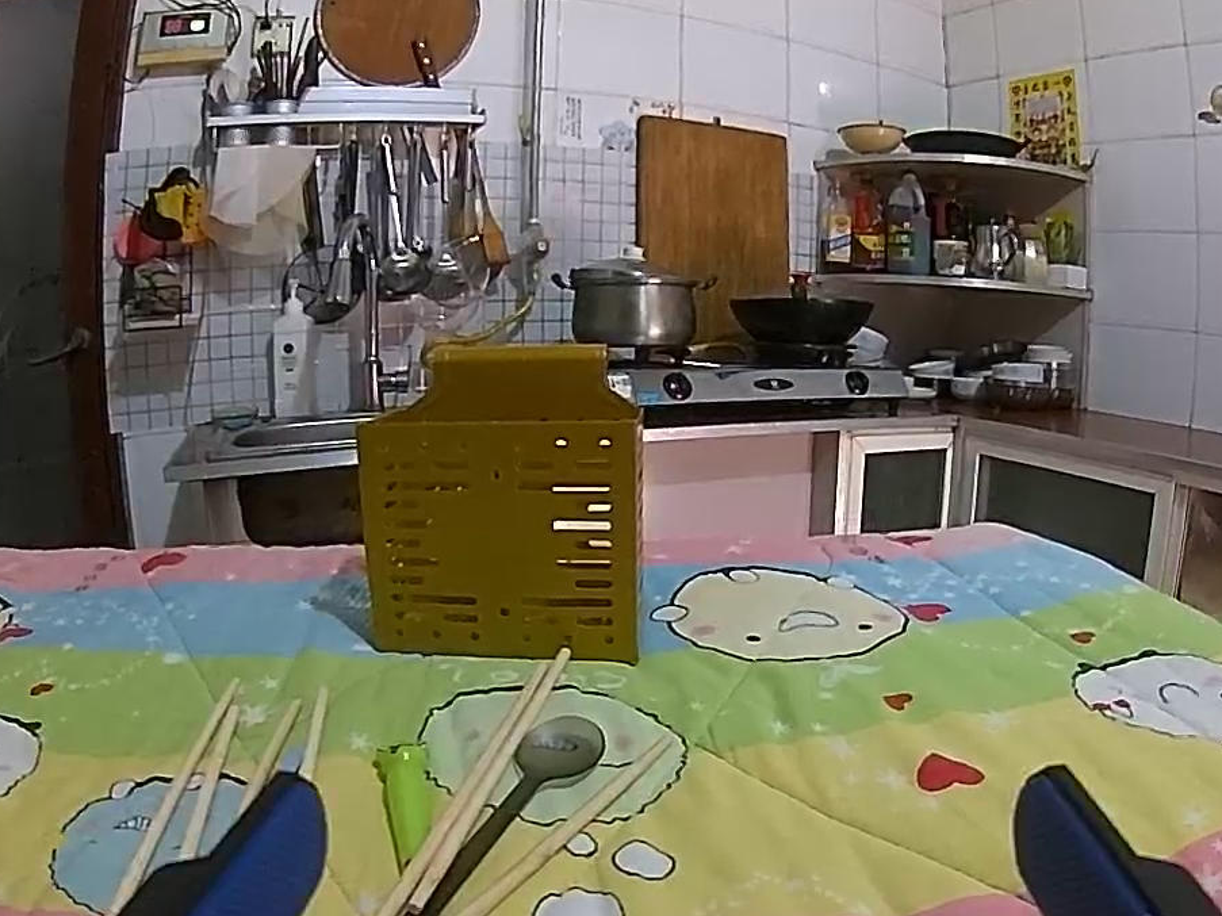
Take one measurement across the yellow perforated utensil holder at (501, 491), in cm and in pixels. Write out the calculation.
Physical size ≈ 15.0 cm
Edges: (363, 500), (640, 503)
Size in the image = √((640 - 363)² + (503 - 500)²) = 277 px
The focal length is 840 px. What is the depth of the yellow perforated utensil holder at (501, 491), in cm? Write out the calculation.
Depth = focal length · physical size / size in the image = 840 · 15.0 / 277 = 45.5 cm
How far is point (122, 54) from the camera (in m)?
1.26
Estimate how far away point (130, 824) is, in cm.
25.8
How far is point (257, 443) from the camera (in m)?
1.33
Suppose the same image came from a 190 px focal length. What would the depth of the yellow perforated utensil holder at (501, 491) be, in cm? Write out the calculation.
Depth = focal length · physical size / size in the image = 190 · 15.0 / 277 = 10.3 cm
